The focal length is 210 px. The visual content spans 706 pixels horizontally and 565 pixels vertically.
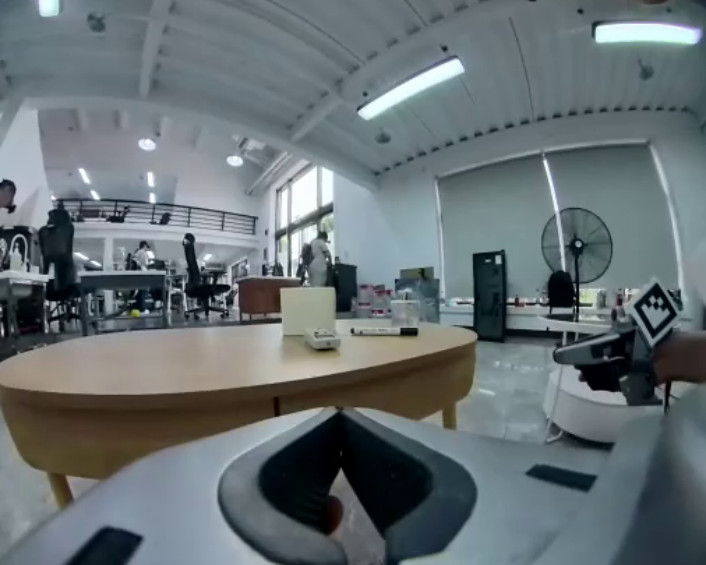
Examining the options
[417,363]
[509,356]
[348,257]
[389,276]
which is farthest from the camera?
[348,257]

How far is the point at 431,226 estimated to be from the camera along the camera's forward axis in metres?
3.414

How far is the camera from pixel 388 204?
3.985 metres

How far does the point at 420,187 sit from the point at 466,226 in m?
1.050

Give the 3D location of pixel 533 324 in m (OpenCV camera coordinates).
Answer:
(2.408, 0.494, 2.313)

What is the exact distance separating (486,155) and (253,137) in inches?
132.23

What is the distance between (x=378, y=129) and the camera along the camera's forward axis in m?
2.774

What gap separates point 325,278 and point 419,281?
1.475 meters

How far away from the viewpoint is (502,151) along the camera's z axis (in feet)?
8.584

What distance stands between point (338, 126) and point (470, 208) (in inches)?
92.94

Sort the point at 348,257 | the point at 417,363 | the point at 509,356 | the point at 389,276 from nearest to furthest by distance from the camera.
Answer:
the point at 417,363
the point at 509,356
the point at 389,276
the point at 348,257

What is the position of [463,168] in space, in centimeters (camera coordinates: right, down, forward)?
(181.3, -189.5, 310.1)

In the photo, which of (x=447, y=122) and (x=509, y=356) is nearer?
(x=509, y=356)

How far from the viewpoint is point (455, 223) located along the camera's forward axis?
3.309 metres

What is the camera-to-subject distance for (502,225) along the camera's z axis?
9.286 ft

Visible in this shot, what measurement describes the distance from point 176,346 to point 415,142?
3.880 meters

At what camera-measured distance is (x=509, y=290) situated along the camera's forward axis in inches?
107.22

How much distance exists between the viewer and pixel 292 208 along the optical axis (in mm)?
5977

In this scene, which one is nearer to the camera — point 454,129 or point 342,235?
point 454,129

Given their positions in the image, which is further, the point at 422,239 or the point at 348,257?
the point at 348,257

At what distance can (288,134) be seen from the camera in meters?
2.609

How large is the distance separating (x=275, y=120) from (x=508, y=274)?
3900 mm

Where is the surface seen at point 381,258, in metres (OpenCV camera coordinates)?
(0.551, -0.461, 4.068)
